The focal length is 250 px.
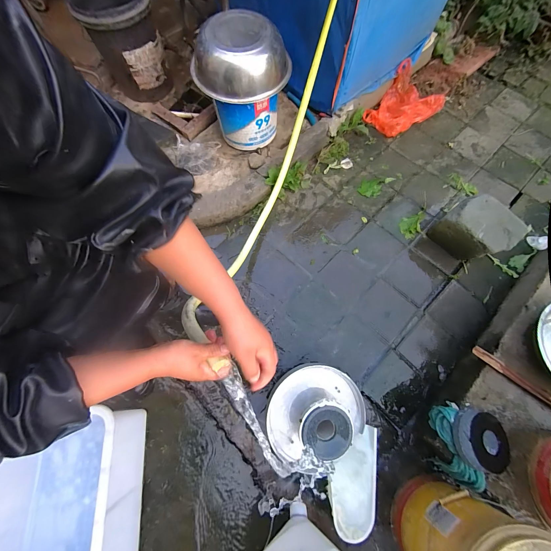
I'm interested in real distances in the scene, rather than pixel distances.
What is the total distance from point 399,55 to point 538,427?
4.954 feet

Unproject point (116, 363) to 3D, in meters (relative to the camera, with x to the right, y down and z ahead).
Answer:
(-0.209, 0.116, 0.327)

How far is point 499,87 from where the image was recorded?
131.0cm

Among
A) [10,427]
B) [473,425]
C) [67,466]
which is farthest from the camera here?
[67,466]

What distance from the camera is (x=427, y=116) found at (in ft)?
3.933

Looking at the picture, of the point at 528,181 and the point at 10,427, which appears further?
the point at 528,181

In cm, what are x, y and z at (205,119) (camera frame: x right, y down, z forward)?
(-30.9, -69.0, 109.8)

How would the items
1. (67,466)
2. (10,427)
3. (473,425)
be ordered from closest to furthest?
1. (10,427)
2. (473,425)
3. (67,466)

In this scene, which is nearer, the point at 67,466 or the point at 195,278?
the point at 195,278

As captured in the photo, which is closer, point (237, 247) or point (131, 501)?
point (131, 501)

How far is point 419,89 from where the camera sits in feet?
4.165

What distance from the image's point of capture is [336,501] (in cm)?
70.2

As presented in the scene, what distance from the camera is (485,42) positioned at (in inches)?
52.59

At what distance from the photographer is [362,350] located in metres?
0.886

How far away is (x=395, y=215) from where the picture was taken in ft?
3.417

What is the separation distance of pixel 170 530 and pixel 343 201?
4.134 feet

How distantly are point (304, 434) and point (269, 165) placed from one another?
0.950 meters

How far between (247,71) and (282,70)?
129 millimetres

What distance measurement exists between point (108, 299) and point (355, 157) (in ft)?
3.629

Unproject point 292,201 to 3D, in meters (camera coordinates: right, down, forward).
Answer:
(0.075, -0.315, 1.065)

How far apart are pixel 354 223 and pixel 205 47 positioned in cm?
78.3

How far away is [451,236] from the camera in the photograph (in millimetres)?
920

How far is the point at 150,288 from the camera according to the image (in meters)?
0.616
